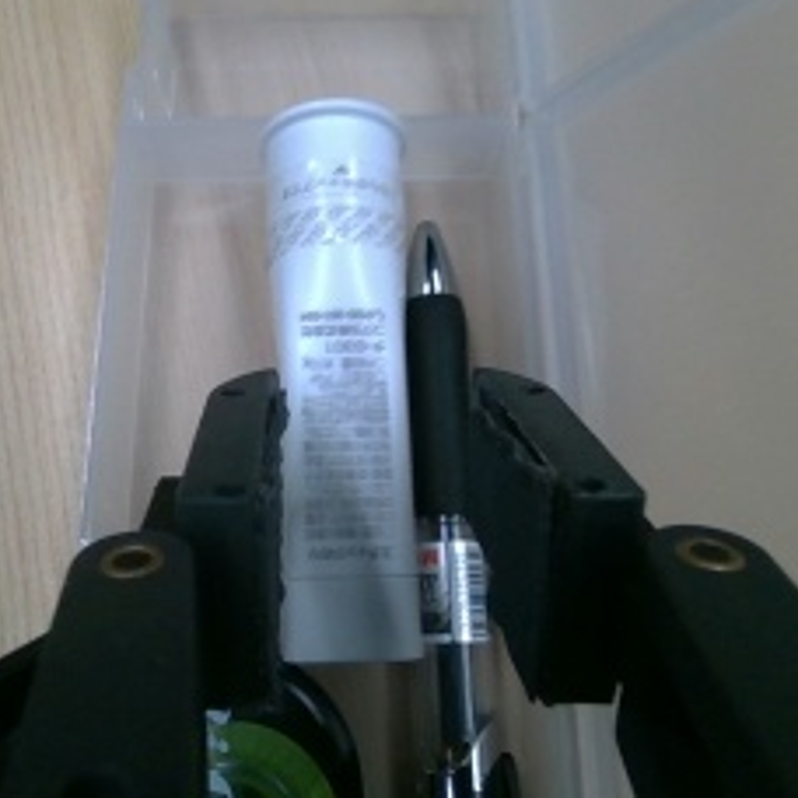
<question>To grasp the white printed tube seen at (334, 141), what opening width is needed?</question>
<answer>0.6 inches</answer>
<question>Tell me how far into the scene the black pen seen at (453, 565) sits, measured from the camera.</question>
<answer>3.8 inches</answer>
<question>how far is it the white printed tube seen at (334, 141) to the black pen seen at (453, 565)</question>
<answer>2.7 inches</answer>
